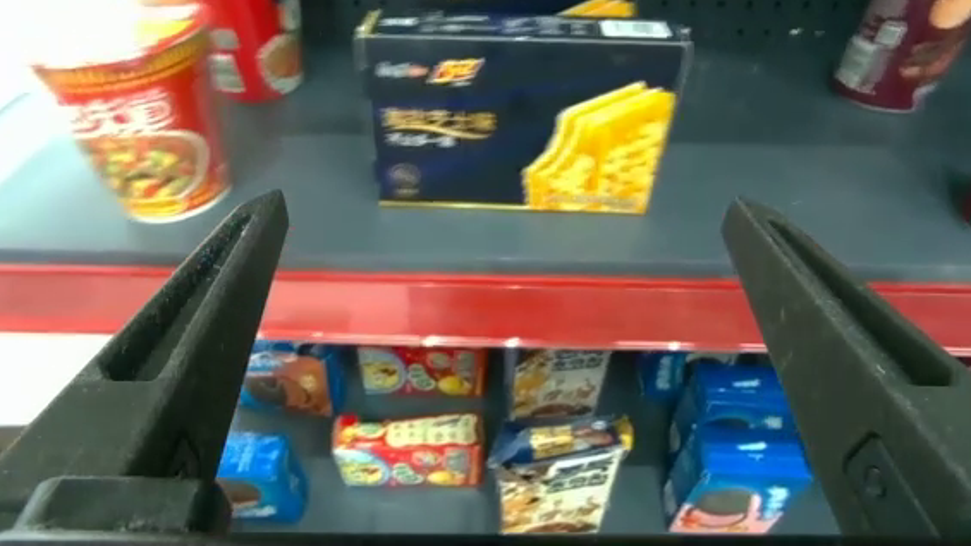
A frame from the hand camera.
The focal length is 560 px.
the blue cracker box near (x=523, y=102) width (real) ... 9.4 centimetres
the blue cracker box near (x=523, y=102) span ... 14.5 centimetres
measured distance the red shelf lip near (x=332, y=306) to the red noodle cup near (x=126, y=76) ... 13.8 centimetres
lens-to-red shelf lip distance ... 27.5 centimetres
